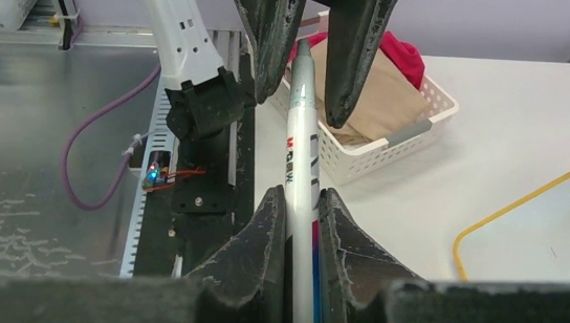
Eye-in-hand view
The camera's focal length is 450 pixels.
<question>Check whether the distance from the camera to the spot at column 302, row 29 exceeds 50 cm. (yes/no)</question>
<answer>yes</answer>
<question>Check whether the distance from the camera to the spot at column 393, row 207 exceeds 99 cm. (yes/no)</question>
<answer>no</answer>
<question>Check whether the distance from the camera to the spot at column 421, row 15 exceeds 50 cm. (yes/no)</question>
<answer>yes</answer>
<question>Check whether the distance from the camera to the spot at column 566, row 121 exceeds 36 cm. (yes/no)</question>
<answer>yes</answer>
<question>Check whether the distance from the camera to the spot at column 18, row 192 exceeds 30 cm. (yes/no)</question>
<answer>yes</answer>
<question>Check whether the distance from the camera to the spot at column 475, row 34 exceeds 200 cm. (yes/no)</question>
<answer>no</answer>
<question>Q: distance between the spot at column 421, row 15 and the spot at column 37, row 38 in centimetres?</question>
<answer>about 70.1 cm</answer>
